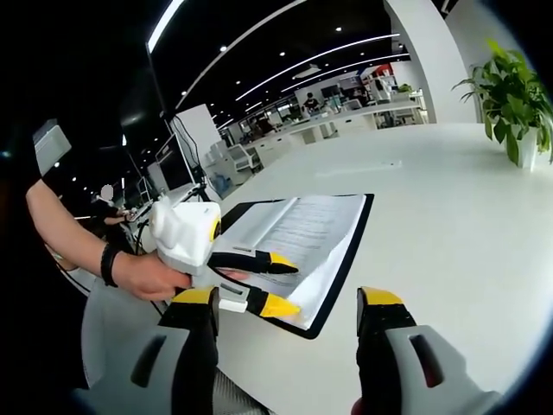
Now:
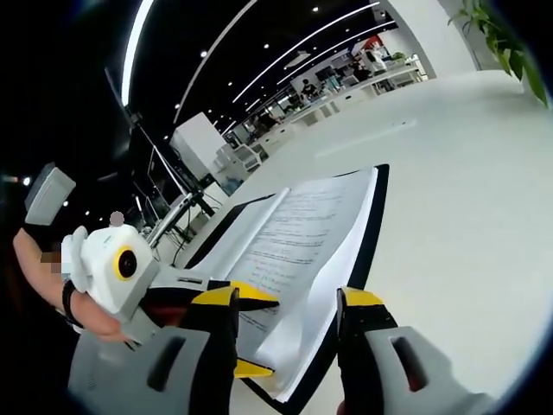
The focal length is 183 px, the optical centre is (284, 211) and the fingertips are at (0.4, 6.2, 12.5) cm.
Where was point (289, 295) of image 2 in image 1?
[304, 267]
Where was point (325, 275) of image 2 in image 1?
[329, 257]
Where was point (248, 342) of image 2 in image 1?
[278, 295]
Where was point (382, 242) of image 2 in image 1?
[363, 246]
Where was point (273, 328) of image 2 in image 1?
[298, 284]
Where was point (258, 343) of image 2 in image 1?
[289, 293]
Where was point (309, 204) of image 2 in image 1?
[316, 212]
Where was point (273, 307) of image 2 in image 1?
[294, 272]
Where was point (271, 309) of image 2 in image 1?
[292, 274]
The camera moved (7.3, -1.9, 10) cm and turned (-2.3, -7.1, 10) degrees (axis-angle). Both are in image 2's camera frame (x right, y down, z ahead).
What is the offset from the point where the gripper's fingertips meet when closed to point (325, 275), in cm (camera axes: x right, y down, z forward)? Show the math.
In image 1: (329, 257)
Lens distortion: small
Corrected for the turn = (329, 257) rotated by (2.3, 7.1, -10) degrees = (360, 240)
Disparity in x = 360 - 325 = 35 px
Pixels from centre = 360 - 284 = 76 px
Depth = (focal length * move right - pixels from centre * move ahead) / disparity = (183 * 7.3 - 76 * 10) / 35 = (1335.9 - 760) / 35 = 575.9 / 35 = 16.5 cm
Right of the camera: about 3.9 cm
Down from the camera: about 6.1 cm
Offset = (right, down, depth) - fingertips = (3.9, 6.1, 16.5) - (0.4, 6.2, 12.5) = (3.5, -0.1, 4.0) cm
Is that point where the fingertips would close? no
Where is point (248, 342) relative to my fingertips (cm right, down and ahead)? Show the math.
In image 1: (278, 295)
Lens distortion: too large to triangulate
Depth: about 13.9 cm
Right of the camera: about -3.5 cm
Down from the camera: about 12.5 cm
Offset = (right, down, depth) - fingertips = (-3.5, 12.5, 13.9) - (0.4, 6.2, 12.5) = (-3.9, 6.3, 1.4) cm
Is that point where the fingertips would close? no
